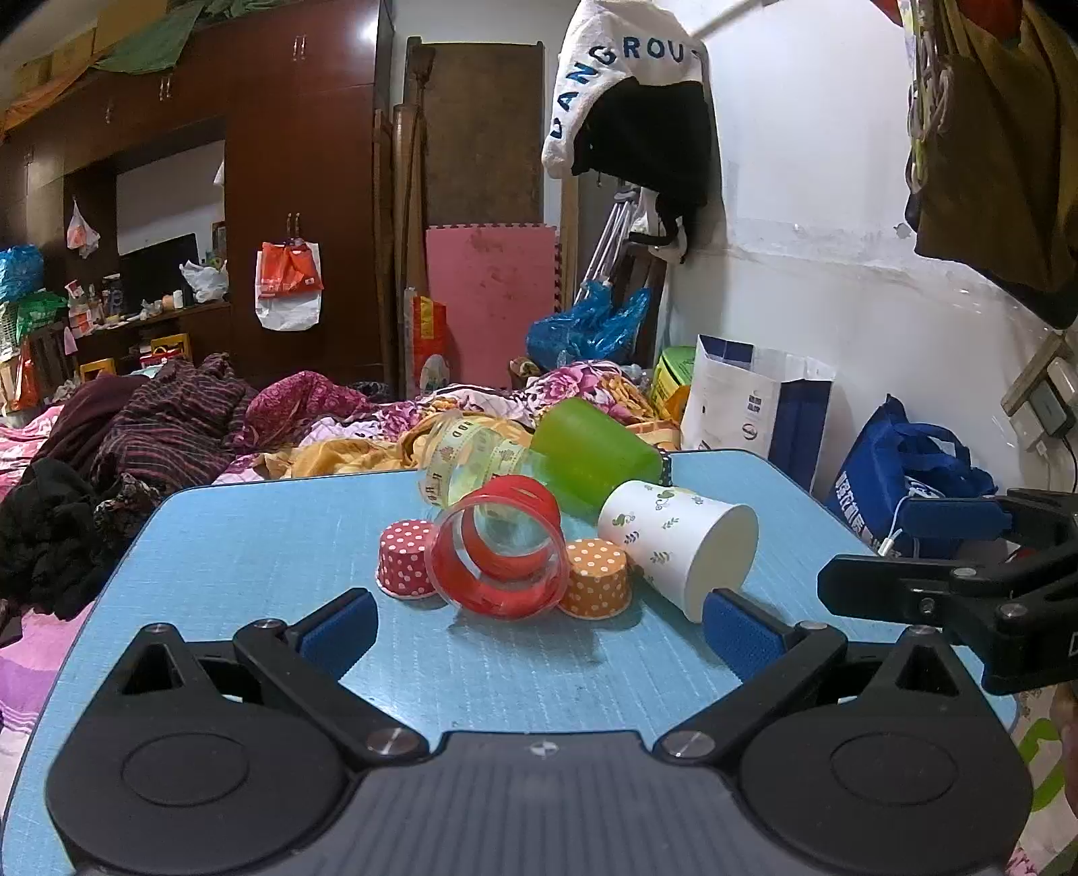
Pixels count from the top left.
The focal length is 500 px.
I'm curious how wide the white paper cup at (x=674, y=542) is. 5.8 centimeters
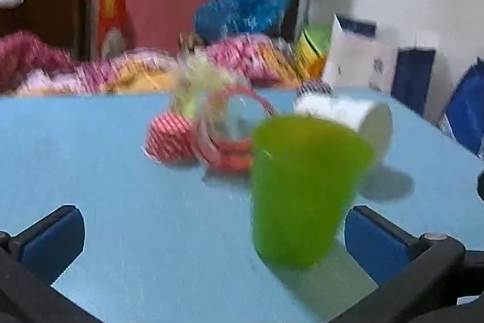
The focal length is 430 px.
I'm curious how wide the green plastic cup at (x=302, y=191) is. 6.3 centimeters
